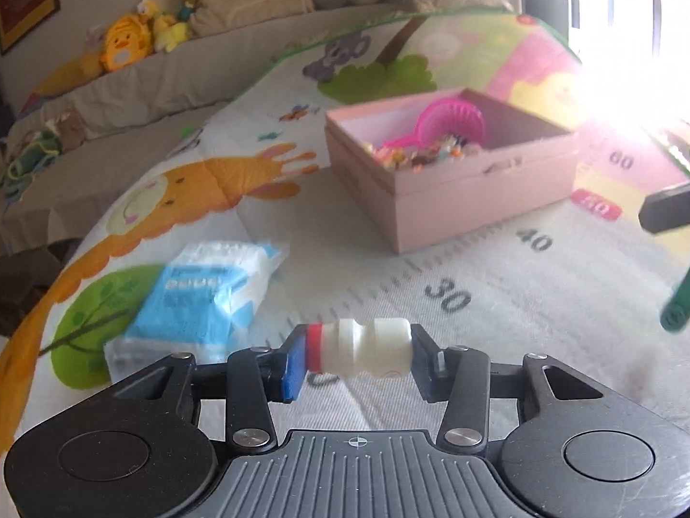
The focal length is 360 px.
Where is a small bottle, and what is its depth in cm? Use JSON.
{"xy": [343, 348], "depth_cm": 12.8}
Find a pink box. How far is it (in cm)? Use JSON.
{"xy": [524, 167], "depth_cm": 27.1}
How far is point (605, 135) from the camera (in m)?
0.35
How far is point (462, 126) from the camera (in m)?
0.38
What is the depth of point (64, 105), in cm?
117.1
